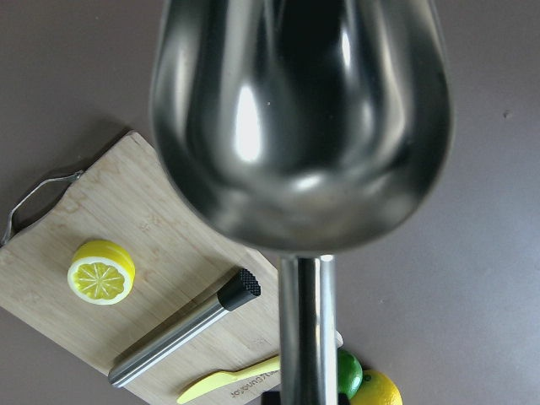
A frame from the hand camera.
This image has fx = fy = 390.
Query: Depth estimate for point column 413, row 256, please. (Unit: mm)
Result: 431 millimetres
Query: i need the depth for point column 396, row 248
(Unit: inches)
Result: 16.7 inches
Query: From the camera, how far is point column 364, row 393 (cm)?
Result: 46.1 centimetres
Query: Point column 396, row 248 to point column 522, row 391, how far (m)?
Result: 0.333 metres
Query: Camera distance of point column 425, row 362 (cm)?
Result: 50.6 centimetres
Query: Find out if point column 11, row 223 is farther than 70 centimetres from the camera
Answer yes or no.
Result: no
